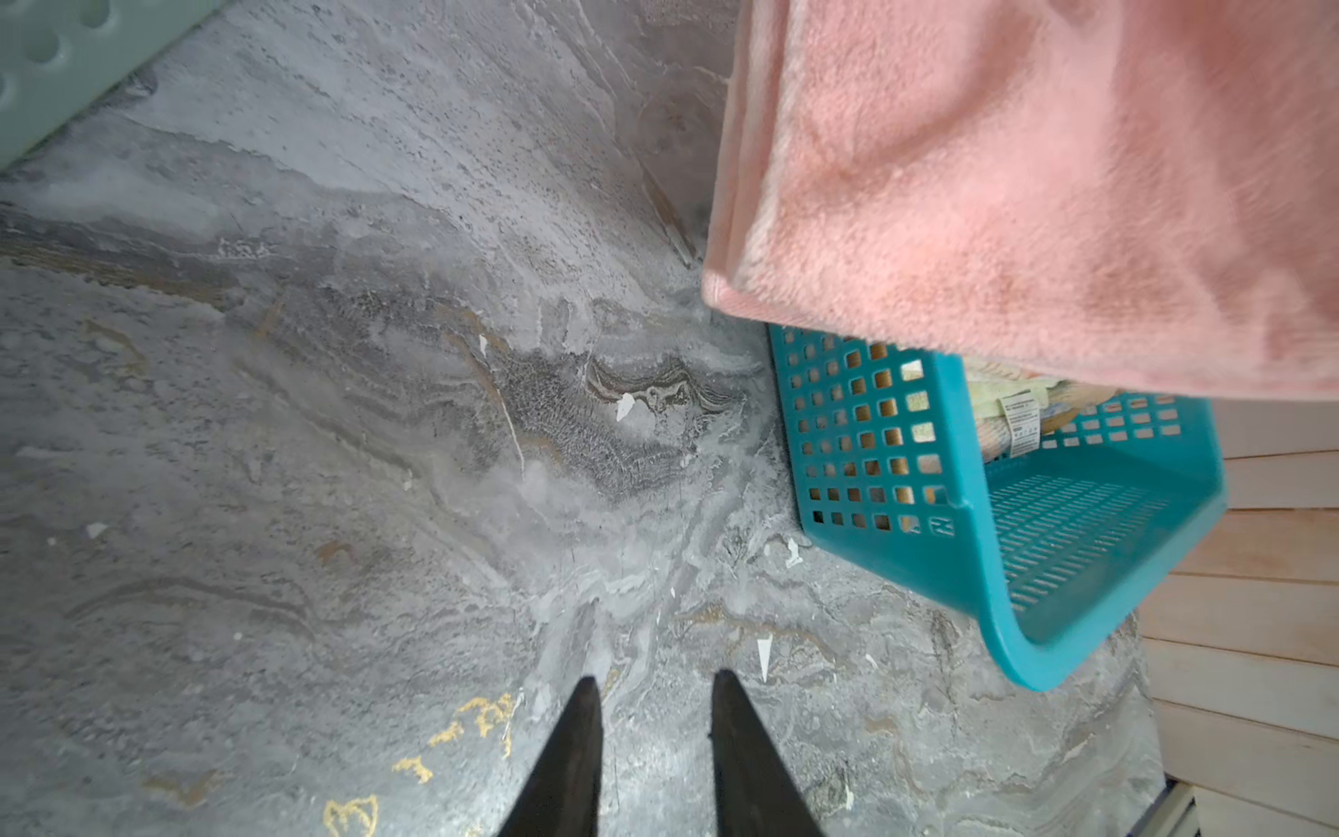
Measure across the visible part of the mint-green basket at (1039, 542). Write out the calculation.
Real span ≈ 19.6 cm
Opposite edges: (795, 487), (1184, 555)
Span in the image = √((1184 - 795)² + (555 - 487)²) = 395 px
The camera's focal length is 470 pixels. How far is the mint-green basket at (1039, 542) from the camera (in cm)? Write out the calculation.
Depth = focal length × real span / span in the image = 470 × 19.6 / 395 = 23.3 cm
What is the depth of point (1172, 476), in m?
0.324
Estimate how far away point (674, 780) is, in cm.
19.4
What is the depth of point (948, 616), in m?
0.314
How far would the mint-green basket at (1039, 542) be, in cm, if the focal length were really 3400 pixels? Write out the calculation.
Depth = focal length × real span / span in the image = 3400 × 19.6 / 395 = 168.7 cm
